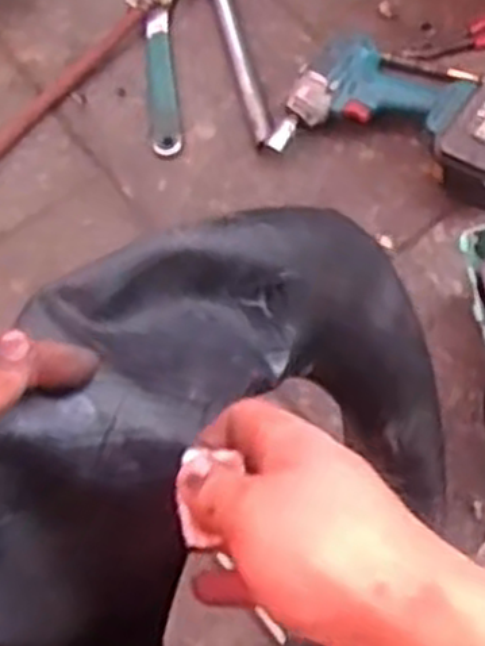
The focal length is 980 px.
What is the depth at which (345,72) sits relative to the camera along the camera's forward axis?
1067 mm

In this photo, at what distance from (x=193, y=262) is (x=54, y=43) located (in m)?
0.781

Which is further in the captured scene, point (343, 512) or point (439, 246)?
point (439, 246)

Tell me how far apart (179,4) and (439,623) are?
1018 mm

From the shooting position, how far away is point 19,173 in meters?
1.158

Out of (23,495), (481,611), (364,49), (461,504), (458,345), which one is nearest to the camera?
(481,611)

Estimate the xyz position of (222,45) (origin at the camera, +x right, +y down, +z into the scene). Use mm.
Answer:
(-27, -337, 1177)

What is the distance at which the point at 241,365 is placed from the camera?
1.853ft

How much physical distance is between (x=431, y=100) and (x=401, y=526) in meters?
0.754

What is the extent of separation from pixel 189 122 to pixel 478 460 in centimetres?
51.0

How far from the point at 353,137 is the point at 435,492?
0.440 m

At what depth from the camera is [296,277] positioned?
23.50 inches

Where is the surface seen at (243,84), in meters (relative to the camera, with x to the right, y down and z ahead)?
(0.000, -0.276, 1.124)

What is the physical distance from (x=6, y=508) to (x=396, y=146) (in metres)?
0.706

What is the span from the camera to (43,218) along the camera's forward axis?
1.141 meters

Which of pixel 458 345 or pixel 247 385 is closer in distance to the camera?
pixel 247 385

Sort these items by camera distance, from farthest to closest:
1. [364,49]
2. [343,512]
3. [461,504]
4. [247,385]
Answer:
[364,49], [461,504], [247,385], [343,512]

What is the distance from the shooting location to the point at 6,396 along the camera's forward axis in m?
0.437

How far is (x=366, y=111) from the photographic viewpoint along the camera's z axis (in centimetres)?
105.9

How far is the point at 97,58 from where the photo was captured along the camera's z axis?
1.222m

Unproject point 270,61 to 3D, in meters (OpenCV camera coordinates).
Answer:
(0.031, -0.307, 1.133)

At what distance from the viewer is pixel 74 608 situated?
488 millimetres

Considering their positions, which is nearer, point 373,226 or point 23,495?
point 23,495
